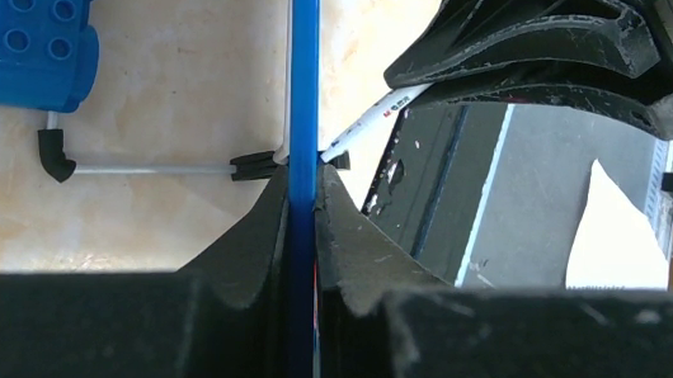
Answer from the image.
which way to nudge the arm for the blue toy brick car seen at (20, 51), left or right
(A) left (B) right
(A) left
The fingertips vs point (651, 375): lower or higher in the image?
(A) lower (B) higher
(B) higher
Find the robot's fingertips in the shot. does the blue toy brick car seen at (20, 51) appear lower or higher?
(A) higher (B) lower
(A) higher
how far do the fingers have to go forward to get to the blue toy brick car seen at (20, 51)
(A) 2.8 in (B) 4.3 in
(A) 2.8 in
